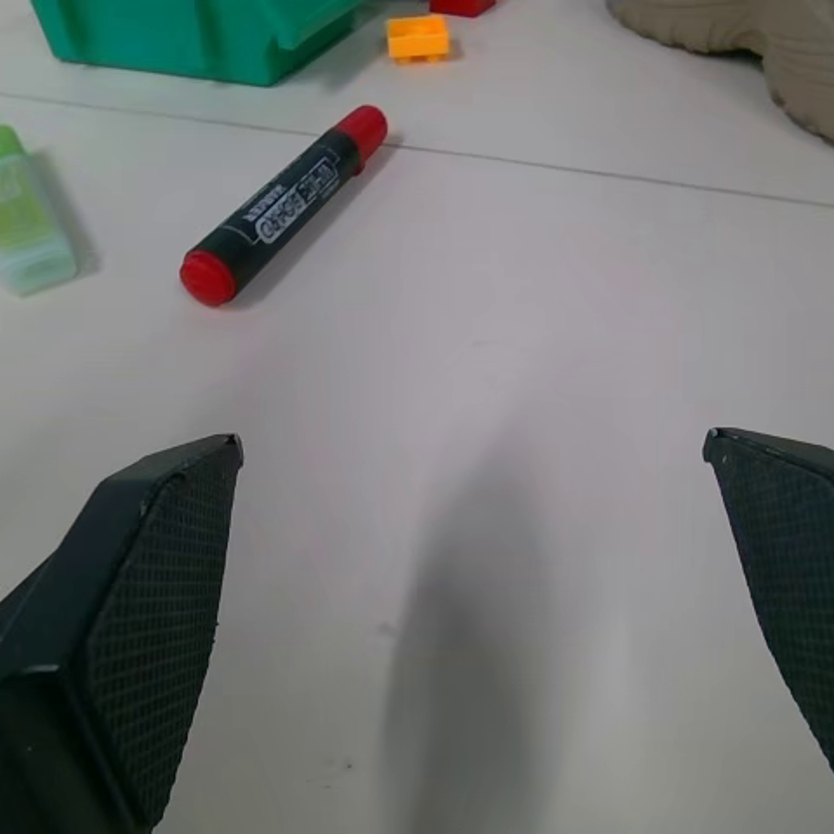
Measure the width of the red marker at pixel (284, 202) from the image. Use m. around 0.019 m
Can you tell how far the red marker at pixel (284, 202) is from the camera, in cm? around 23.7 cm
